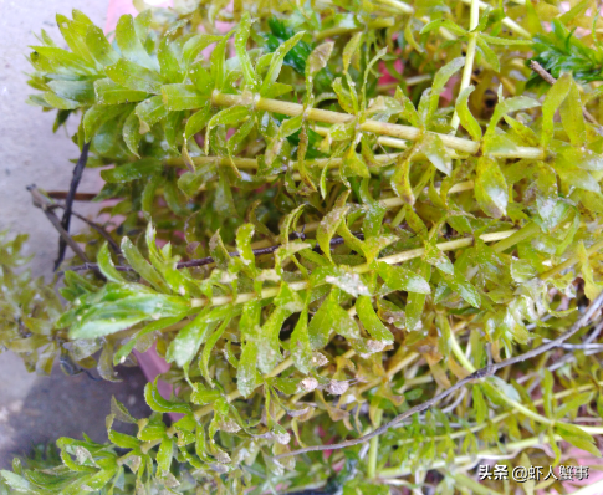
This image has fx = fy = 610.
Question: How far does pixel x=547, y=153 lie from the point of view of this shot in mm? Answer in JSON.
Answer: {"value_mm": 112}

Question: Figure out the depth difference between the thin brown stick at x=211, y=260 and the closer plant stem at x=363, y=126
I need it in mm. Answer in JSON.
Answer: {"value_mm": 23}

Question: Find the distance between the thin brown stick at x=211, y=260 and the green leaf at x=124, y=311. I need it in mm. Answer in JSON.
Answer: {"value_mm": 38}

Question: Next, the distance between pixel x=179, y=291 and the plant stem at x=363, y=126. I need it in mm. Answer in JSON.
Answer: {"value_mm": 43}

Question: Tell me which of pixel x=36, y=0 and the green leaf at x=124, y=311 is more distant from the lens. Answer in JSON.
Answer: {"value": "pixel x=36, y=0"}

